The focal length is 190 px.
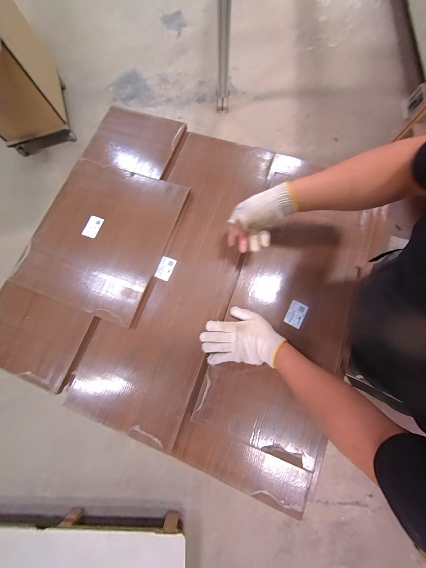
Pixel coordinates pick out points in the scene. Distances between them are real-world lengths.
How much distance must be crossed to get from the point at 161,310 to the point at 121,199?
0.34 m

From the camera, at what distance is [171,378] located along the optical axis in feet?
1.48

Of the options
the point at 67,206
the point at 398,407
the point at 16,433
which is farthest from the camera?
the point at 16,433

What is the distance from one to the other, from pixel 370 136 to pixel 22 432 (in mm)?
2897

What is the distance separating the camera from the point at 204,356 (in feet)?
1.50

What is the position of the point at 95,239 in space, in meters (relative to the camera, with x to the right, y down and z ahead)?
(-0.323, -0.124, 0.515)

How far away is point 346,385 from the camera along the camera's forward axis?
0.31m

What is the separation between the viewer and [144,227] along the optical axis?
0.53 m

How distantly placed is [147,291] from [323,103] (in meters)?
1.88

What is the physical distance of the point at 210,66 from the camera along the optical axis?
1395mm

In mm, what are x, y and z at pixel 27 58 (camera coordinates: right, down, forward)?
(-1190, -1450, 1203)

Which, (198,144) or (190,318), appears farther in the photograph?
(198,144)

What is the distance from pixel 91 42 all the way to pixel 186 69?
66.5 cm

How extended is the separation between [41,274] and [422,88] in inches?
88.85

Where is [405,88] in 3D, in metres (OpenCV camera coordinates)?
(1.294, -1.314, 1.262)

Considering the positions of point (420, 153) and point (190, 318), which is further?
point (190, 318)

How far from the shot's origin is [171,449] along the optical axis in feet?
1.38

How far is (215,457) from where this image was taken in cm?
42.8

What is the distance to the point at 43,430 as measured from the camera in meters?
1.14

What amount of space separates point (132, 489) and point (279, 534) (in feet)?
2.54

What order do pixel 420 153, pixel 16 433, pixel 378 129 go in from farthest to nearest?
1. pixel 378 129
2. pixel 16 433
3. pixel 420 153

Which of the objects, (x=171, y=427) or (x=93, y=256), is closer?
(x=171, y=427)

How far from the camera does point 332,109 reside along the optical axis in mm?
1355
